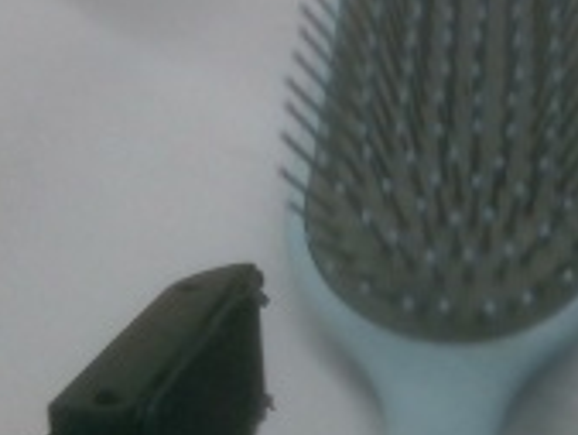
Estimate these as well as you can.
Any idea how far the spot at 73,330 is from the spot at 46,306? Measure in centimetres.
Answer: It comes to 1.0 centimetres.
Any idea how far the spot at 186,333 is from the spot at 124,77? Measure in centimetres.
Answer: It comes to 14.8 centimetres.
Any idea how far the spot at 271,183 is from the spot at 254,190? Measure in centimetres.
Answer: It comes to 0.4 centimetres.
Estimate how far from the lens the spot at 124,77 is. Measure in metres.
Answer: Close to 0.215 metres.
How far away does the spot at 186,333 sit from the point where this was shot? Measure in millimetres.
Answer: 80 millimetres.
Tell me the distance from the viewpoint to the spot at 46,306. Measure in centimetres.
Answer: Roughly 18.5 centimetres from the viewpoint.
